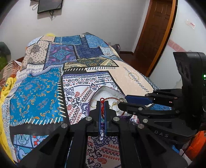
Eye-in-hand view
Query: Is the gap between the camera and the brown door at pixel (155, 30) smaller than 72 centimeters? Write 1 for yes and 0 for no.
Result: 0
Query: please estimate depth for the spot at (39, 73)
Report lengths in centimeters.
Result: Its depth is about 28.4 centimeters.
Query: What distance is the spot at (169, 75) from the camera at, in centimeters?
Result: I'd estimate 80.1 centimeters.
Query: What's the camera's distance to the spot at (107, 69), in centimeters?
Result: About 30.7 centimeters from the camera.
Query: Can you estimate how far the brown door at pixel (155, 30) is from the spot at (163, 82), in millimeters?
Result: Just about 1271 millimeters.
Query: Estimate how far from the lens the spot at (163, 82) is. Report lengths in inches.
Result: Estimated at 36.3 inches.
